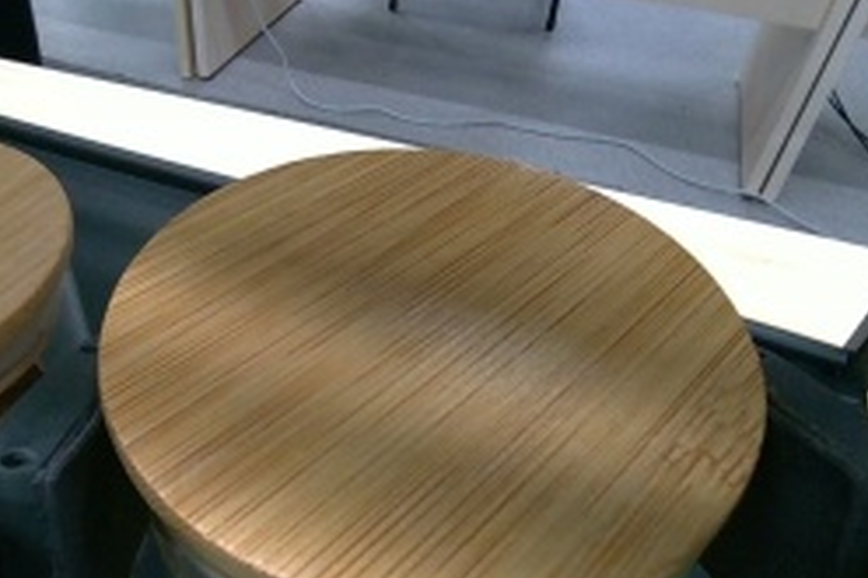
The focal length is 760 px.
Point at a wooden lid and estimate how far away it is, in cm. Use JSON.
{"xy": [435, 401], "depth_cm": 6.2}
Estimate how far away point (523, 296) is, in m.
0.072
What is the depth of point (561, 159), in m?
1.563
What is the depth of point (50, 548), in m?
0.064
